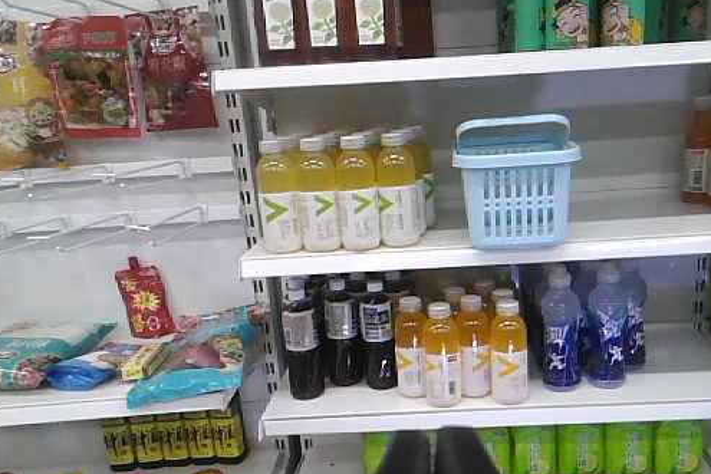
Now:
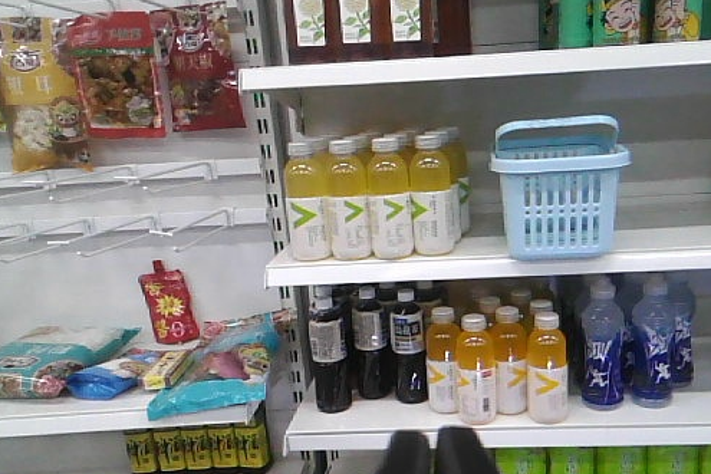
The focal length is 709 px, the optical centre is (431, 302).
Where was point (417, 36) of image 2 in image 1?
[381, 40]
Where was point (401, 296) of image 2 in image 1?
[370, 287]
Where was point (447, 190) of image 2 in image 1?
[412, 185]
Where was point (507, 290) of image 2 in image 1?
[471, 280]
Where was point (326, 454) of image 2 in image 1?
[301, 442]
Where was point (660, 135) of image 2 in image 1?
[612, 133]
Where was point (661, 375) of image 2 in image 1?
[615, 357]
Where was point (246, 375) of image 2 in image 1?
[222, 364]
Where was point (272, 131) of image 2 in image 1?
[244, 130]
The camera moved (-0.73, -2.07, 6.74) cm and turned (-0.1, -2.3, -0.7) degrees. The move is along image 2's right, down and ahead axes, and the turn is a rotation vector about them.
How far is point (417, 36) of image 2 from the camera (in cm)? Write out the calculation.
Match in image 1: (381, 40)
Lens distortion: small
With the camera's turn undone = (381, 40) rotated by (0.1, 2.3, 0.7) degrees = (413, 39)
Disparity in x = 413 - 417 = -4 px, too small to triangulate
Depth ≈ 95.1 cm
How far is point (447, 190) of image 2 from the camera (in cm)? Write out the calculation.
Match in image 1: (412, 185)
Lens distortion: small
With the camera's turn undone = (412, 185) rotated by (0.1, 2.3, 0.7) degrees = (442, 184)
Disparity in y = 184 - 190 = -6 px, too small to triangulate
Depth ≈ 97.7 cm
